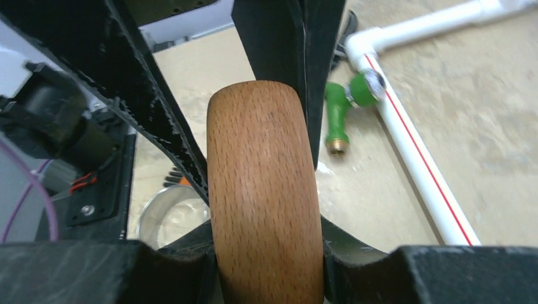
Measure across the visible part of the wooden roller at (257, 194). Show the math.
Actual size ≈ 2.9 cm
Endpoints: (209, 199), (316, 189)
Size in pixels = √((316 - 209)² + (199 - 189)²) = 107 px
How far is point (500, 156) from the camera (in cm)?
27.9
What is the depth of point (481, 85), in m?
0.324
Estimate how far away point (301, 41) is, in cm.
7.4
